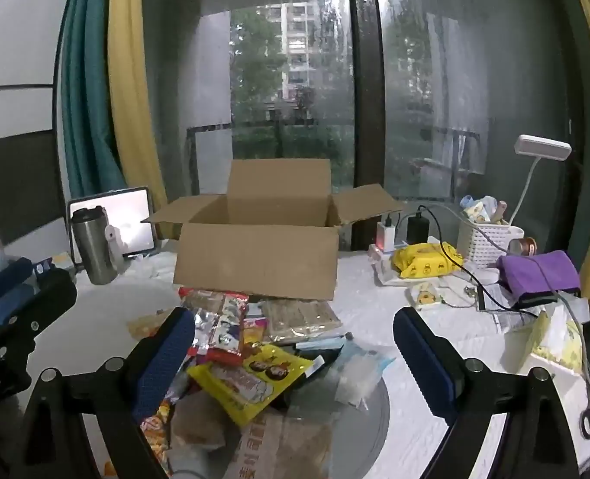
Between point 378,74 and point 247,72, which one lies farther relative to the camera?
point 247,72

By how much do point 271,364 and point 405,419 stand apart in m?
0.159

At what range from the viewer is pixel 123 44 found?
405mm

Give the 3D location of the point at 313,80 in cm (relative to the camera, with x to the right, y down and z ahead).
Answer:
(4.8, -41.9, 61.7)

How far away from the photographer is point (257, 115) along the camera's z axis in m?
0.671

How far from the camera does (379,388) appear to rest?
0.869ft

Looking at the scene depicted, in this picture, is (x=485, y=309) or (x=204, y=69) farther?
(x=204, y=69)

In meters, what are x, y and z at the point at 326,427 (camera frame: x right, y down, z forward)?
(0.029, 0.177, 0.205)

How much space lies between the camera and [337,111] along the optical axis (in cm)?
64.6

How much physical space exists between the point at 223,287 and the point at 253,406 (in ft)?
0.729

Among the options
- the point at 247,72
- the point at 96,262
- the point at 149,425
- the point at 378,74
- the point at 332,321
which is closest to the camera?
the point at 149,425

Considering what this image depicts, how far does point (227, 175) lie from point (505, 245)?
2.455 ft

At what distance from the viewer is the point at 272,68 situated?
60.9 cm

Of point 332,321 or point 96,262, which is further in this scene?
point 96,262

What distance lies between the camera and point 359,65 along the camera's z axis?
0.537 m

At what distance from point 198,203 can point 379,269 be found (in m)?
0.416

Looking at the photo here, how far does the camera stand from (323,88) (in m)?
0.624

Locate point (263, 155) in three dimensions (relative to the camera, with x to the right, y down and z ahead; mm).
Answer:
(-88, -235, 718)

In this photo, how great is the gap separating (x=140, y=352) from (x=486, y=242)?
1.924 feet

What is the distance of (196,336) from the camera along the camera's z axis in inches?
9.61

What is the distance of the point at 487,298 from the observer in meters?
0.383

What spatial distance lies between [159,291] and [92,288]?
174 millimetres

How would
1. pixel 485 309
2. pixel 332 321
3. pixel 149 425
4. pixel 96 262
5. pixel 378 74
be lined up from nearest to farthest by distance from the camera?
pixel 149 425 → pixel 332 321 → pixel 485 309 → pixel 96 262 → pixel 378 74
